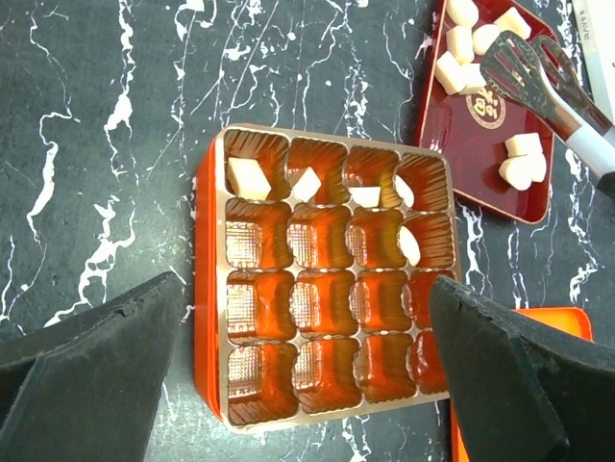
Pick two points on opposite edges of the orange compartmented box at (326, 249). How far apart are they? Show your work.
Actual size ≈ 17.7 cm
Edge pixels: (326, 136), (326, 419)
Size in pixels = 419 − 136 = 283 px
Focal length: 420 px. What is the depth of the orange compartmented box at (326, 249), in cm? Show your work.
Depth = focal length × actual size / size in pixels = 420 × 17.7 / 283 = 26.3 cm
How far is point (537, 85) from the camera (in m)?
0.27
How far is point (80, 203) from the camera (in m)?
0.27
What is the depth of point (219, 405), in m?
0.22
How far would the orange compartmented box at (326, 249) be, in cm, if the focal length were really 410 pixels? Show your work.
Depth = focal length × actual size / size in pixels = 410 × 17.7 / 283 = 25.6 cm
